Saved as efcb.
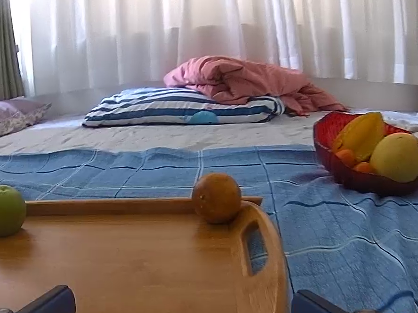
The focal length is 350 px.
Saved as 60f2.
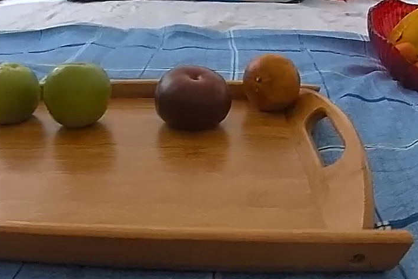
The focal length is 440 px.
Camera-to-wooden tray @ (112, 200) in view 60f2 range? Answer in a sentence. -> The wooden tray @ (112, 200) in view 60f2 lies at roughly 0.284m from the camera.
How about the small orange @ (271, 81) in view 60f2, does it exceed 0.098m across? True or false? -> false
